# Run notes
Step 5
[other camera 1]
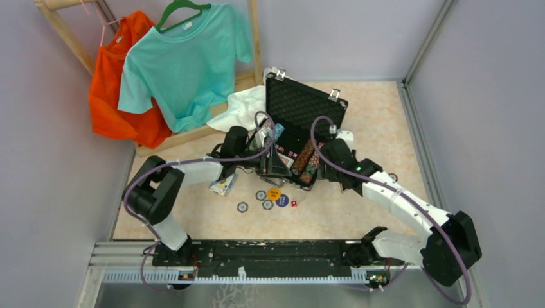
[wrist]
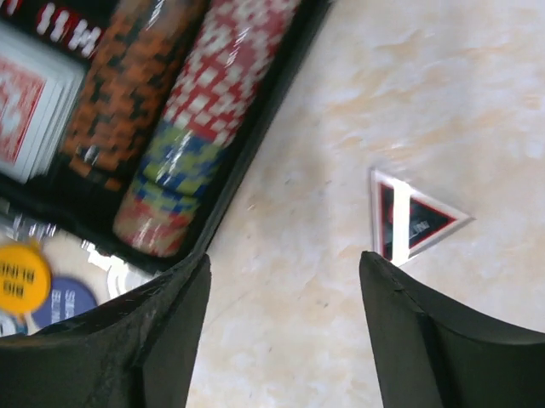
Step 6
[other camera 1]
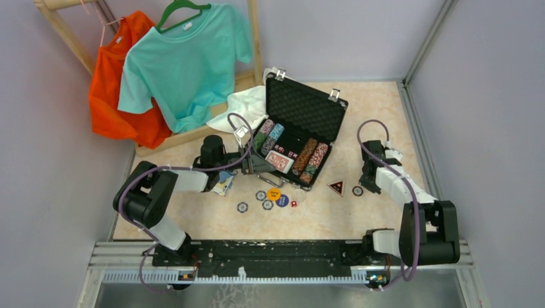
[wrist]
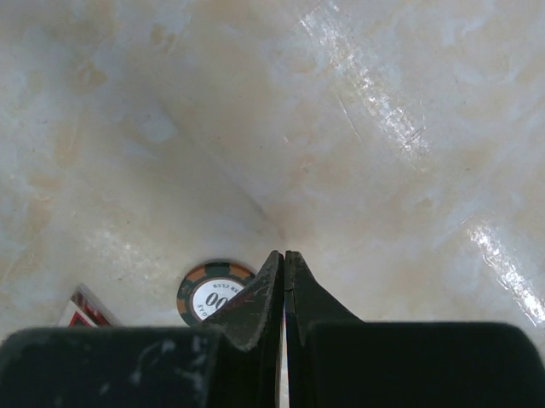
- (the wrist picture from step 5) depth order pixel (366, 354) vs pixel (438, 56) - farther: pixel (366, 354)
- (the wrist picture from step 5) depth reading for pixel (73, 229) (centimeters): 22
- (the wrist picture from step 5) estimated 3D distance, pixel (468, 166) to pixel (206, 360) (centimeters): 22
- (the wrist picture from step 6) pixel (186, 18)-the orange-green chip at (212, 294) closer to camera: pixel (186, 18)
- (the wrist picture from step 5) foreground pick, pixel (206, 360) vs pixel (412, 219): pixel (412, 219)
